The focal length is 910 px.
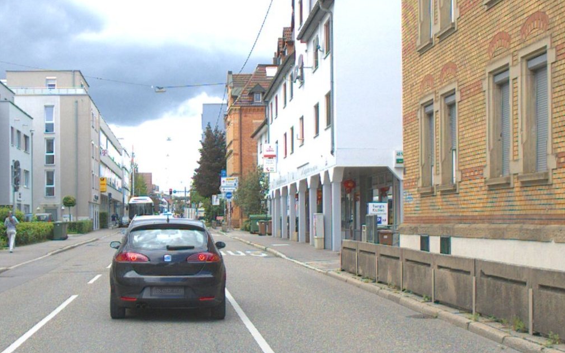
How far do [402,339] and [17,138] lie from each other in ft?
205

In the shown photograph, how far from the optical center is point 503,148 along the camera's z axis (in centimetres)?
1805

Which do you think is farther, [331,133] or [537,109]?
[331,133]

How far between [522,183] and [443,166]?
4.68 m

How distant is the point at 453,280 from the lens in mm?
14757

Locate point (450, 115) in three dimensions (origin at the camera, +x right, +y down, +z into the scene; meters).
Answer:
(3.78, -1.30, 21.21)

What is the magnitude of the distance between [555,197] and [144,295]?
22.9ft

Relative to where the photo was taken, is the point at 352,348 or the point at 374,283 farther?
the point at 374,283

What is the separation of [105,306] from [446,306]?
5638mm

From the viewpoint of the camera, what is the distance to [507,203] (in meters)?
17.3

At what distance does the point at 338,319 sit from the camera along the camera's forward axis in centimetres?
1382

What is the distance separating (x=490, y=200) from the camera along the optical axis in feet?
59.7

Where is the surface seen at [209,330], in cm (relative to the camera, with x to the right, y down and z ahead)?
(-97, 195, 1203)

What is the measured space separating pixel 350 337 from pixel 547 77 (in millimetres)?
6686

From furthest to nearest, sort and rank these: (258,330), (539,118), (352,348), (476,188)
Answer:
1. (476,188)
2. (539,118)
3. (258,330)
4. (352,348)

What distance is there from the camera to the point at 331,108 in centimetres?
3511

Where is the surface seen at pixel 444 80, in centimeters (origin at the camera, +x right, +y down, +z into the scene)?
(363, -205, 2110)

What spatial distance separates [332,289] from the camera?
19614 millimetres

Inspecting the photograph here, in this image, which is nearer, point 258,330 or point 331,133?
point 258,330

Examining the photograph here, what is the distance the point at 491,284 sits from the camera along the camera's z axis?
13.1 meters

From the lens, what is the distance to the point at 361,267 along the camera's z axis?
858 inches

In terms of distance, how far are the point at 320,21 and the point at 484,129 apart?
67.9 feet

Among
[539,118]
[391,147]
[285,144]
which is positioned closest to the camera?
[539,118]
